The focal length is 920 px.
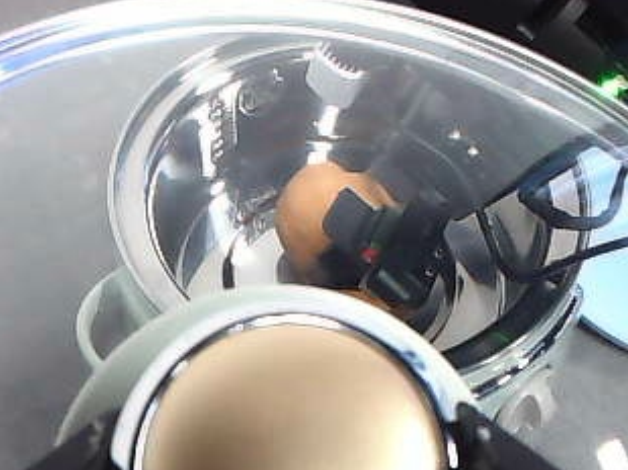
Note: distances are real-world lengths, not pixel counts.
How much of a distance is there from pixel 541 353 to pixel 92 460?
0.344 m

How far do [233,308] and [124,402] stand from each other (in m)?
0.019

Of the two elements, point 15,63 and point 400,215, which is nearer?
point 15,63

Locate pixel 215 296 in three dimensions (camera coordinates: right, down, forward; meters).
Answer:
(-0.013, 0.008, 0.123)

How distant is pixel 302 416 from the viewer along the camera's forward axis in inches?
4.28

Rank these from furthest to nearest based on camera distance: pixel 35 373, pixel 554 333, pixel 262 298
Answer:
pixel 35 373, pixel 554 333, pixel 262 298

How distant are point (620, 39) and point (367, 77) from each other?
15.4cm

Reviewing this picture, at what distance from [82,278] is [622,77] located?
344 millimetres

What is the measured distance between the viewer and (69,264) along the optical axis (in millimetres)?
569

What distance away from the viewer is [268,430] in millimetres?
108

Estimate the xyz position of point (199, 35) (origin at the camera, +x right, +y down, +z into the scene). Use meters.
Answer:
(-0.025, -0.044, 0.204)

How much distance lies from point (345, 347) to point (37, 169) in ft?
1.656

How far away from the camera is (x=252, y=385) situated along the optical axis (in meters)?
0.111

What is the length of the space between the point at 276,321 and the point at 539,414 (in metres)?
0.349

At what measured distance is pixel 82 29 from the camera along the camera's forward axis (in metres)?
0.183

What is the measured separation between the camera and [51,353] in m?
0.538

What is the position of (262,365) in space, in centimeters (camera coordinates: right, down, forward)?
(-0.6, 1.6, 11.2)

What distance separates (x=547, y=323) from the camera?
0.422 m

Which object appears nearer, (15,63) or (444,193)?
(15,63)

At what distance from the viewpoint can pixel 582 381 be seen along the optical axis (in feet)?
1.795

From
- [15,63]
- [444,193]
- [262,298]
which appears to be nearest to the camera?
[262,298]

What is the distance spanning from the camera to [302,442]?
107 millimetres

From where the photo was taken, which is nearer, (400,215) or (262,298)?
(262,298)
